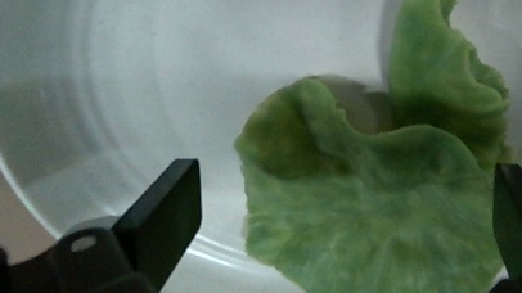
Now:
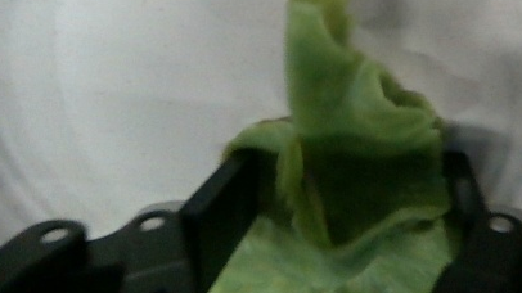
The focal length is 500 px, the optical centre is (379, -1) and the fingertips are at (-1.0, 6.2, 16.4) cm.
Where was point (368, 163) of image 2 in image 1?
[442, 120]
